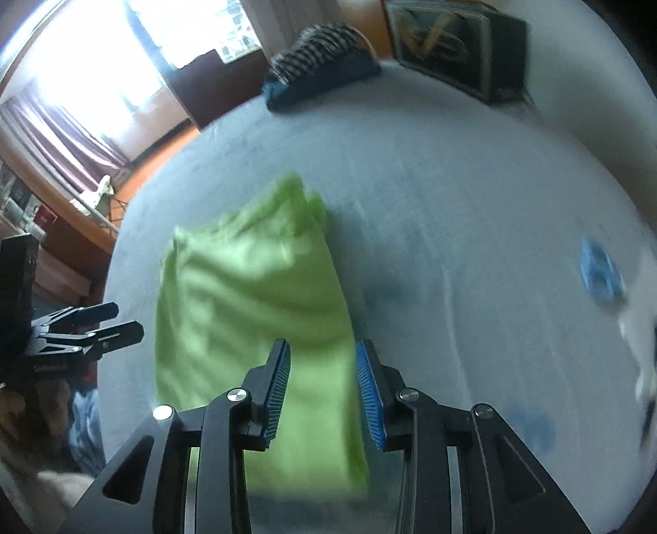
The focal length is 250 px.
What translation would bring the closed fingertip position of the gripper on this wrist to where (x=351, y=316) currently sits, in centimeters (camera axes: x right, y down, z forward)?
(2.0, -0.8, 6.6)

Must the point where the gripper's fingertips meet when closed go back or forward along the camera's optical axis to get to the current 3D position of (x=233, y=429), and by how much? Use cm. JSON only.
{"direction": "back", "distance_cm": 6.6}

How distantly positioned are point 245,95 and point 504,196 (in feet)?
4.71

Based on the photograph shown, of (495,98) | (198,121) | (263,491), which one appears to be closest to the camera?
(263,491)

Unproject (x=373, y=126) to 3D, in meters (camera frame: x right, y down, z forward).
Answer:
(0.068, -0.214, 0.305)

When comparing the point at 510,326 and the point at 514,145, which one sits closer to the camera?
the point at 510,326

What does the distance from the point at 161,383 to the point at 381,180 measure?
31.7 cm

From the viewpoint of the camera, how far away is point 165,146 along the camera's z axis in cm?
246.1

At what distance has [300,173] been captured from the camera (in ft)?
0.96

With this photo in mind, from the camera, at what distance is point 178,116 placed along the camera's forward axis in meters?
2.33

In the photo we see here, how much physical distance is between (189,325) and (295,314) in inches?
4.55

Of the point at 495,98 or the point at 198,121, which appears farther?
the point at 198,121

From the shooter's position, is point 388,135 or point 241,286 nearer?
point 241,286

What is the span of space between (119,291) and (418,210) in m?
0.45

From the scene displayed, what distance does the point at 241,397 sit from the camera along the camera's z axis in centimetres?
7.4

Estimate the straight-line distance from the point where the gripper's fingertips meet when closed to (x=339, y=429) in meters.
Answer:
0.07

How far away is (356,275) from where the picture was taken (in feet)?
0.69

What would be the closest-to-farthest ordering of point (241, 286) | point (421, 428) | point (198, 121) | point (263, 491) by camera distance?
point (421, 428) < point (263, 491) < point (241, 286) < point (198, 121)

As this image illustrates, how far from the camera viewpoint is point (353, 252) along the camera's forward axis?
0.22 m

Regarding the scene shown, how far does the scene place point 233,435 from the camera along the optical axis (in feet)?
0.20

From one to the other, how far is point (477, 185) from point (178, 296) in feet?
1.12

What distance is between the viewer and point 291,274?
0.20 metres

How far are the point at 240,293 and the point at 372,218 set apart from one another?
138 millimetres

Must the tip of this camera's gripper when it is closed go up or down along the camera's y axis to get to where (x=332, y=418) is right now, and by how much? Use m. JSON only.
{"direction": "down", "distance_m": 0.058}

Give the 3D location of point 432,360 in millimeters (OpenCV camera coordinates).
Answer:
(76, 57, 162)

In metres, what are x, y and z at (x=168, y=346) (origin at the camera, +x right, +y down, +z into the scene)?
(-0.165, 0.070, 0.226)

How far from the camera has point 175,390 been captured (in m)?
0.20
